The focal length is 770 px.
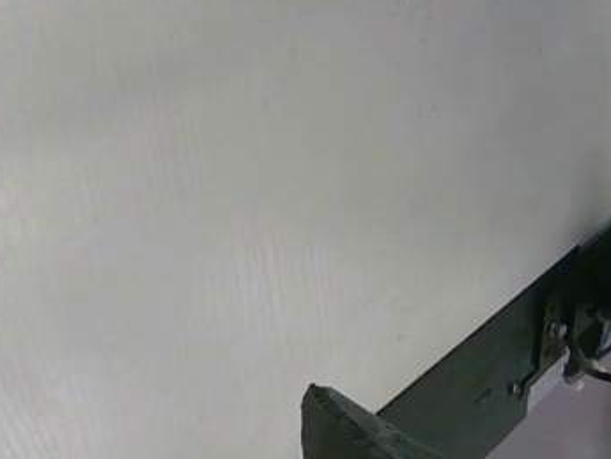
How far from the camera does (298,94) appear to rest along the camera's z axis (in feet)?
1.131

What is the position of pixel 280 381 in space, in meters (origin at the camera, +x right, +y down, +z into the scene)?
(-0.014, 0.078, 0.391)

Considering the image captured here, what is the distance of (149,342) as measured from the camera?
31.4 centimetres

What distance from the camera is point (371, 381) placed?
0.458 metres

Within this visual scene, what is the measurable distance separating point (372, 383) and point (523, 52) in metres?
0.208

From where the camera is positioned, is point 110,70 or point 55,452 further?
point 55,452

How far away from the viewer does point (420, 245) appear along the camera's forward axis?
0.457 m

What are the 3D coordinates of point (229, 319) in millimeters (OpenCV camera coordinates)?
(-36, 41, 348)

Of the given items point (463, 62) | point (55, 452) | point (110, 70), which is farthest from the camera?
point (463, 62)

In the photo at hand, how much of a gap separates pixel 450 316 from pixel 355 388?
0.095 metres

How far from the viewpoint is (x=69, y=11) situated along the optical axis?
248 mm

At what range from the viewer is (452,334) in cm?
52.1

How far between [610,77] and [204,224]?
14.58 inches

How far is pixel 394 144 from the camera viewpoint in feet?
1.343

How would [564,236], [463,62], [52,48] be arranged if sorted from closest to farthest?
[52,48] → [463,62] → [564,236]

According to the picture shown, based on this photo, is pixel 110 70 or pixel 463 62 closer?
pixel 110 70

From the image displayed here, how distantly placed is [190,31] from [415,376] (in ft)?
0.949

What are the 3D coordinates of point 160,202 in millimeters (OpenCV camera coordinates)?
(-58, -11, 299)

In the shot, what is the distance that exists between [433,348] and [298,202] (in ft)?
0.605

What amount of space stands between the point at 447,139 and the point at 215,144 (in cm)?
17.4

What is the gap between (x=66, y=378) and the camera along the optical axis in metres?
0.285

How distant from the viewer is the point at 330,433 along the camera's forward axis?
0.128 m

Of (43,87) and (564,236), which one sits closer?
(43,87)
